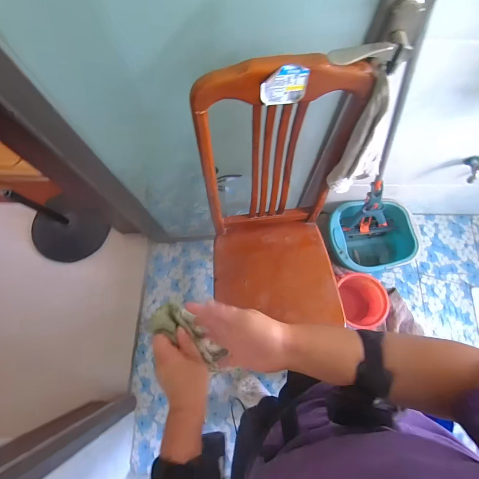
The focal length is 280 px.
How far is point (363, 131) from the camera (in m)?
0.54
